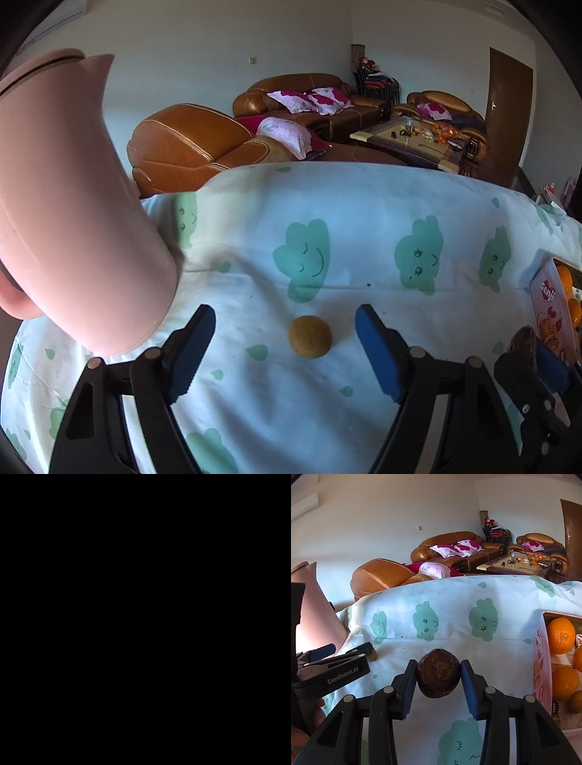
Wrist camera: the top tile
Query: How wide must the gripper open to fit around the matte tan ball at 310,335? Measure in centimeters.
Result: 2.7
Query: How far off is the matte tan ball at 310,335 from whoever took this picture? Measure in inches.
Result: 4.8
